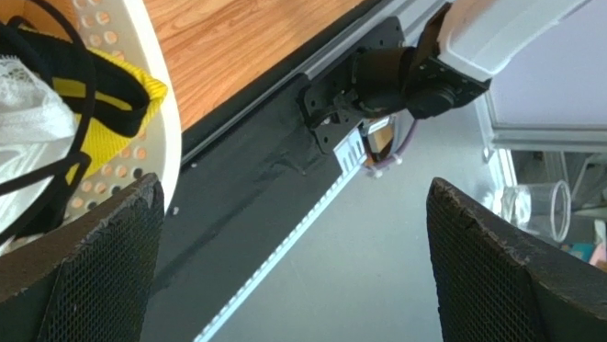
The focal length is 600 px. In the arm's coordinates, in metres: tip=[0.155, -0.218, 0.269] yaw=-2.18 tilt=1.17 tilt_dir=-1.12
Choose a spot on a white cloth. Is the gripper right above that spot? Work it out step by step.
White cloth: pixel (25, 118)
Spot straight below the gripper: (36, 167)
Error right in the picture: about 0.010 m
Error up in the picture: about 0.020 m
Picture right, in the arm's axes = (cos(yaw), sin(yaw)) = (cos(-2.18), sin(-2.18)) = (-0.572, -0.820)
Picture up, in the arm's axes = (-sin(yaw), cos(yaw)) = (0.820, -0.572)
Move = error right * picture right + error up * picture up = 0.010 * (-0.572, -0.820) + 0.020 * (0.820, -0.572) = (0.011, -0.020) m
New position = tip + move = (0.155, -0.218) + (0.011, -0.020) = (0.166, -0.238) m
Distance to move = sqrt(0.011^2 + (-0.020)^2) = 0.023 m
Lined up (within 0.02 m)? 0.023 >= 0.02, so no
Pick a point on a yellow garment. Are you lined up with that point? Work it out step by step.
Yellow garment: pixel (114, 97)
Spot straight below the gripper: (36, 167)
Error right in the picture: about 0.057 m
Error up in the picture: about 0.032 m
Picture right, in the arm's axes = (cos(yaw), sin(yaw)) = (cos(-2.18), sin(-2.18)) = (-0.572, -0.820)
Picture up, in the arm's axes = (-sin(yaw), cos(yaw)) = (0.820, -0.572)
Move = error right * picture right + error up * picture up = 0.057 * (-0.572, -0.820) + 0.032 * (0.820, -0.572) = (-0.006, -0.065) m
New position = tip + move = (0.155, -0.218) + (-0.006, -0.065) = (0.149, -0.283) m
Distance to move = sqrt((-0.006)^2 + (-0.065)^2) = 0.065 m
Lined up (within 0.02 m)? 0.065 >= 0.02, so no
